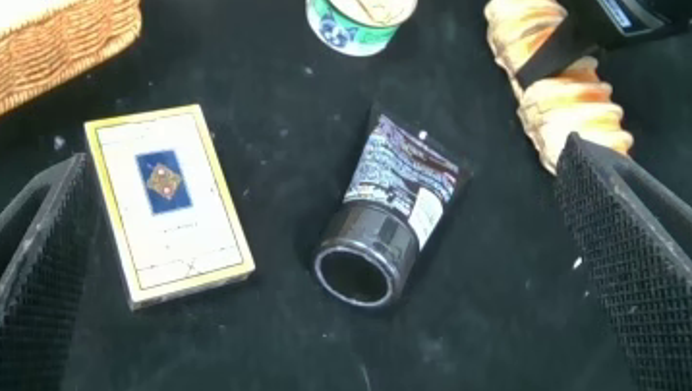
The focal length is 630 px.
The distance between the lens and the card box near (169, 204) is 30.3 centimetres.
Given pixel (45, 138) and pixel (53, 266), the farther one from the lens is pixel (45, 138).
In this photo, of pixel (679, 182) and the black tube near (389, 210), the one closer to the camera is the black tube near (389, 210).
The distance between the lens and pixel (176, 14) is 36.6 centimetres.
